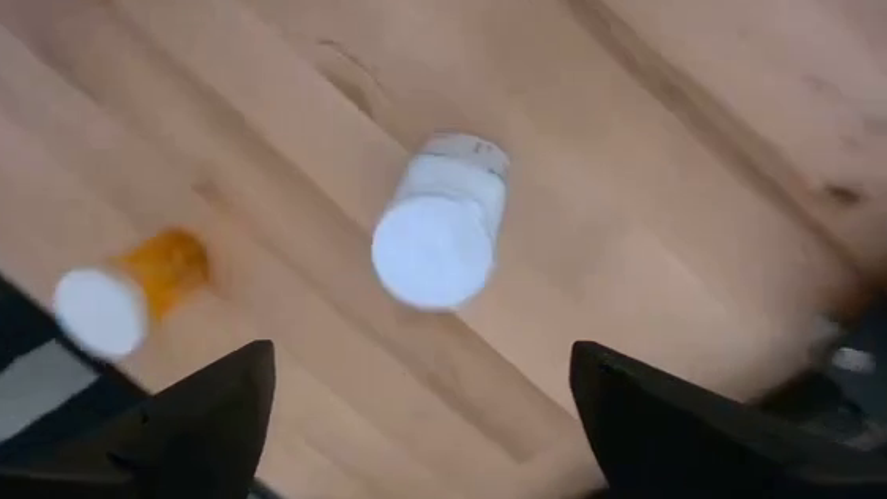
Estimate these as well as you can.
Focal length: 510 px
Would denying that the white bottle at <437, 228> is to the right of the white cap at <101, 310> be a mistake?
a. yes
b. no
a
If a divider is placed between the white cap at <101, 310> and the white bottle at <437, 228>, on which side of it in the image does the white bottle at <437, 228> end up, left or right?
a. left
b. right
b
